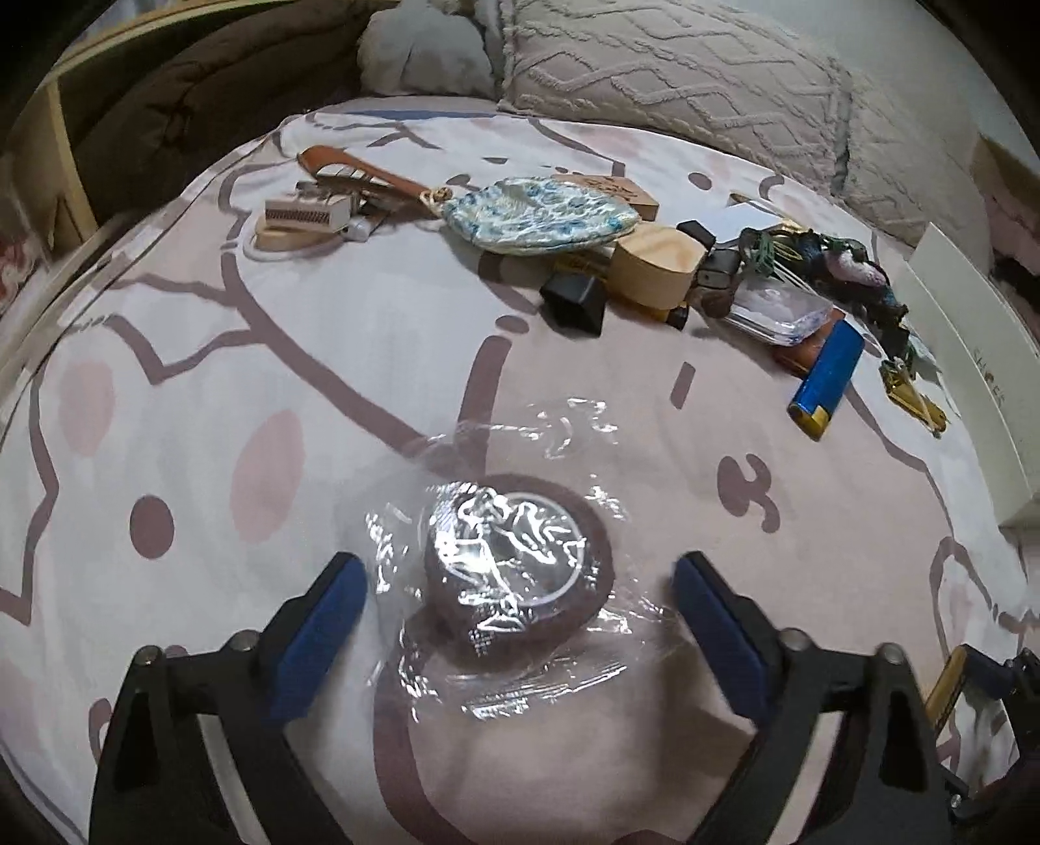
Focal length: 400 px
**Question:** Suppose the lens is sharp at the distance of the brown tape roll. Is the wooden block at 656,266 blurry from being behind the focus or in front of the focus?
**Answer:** behind the focus

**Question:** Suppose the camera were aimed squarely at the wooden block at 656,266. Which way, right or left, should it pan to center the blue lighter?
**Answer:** right

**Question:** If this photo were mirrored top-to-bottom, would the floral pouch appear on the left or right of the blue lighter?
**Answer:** left

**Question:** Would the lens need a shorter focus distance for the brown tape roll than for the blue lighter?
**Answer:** yes

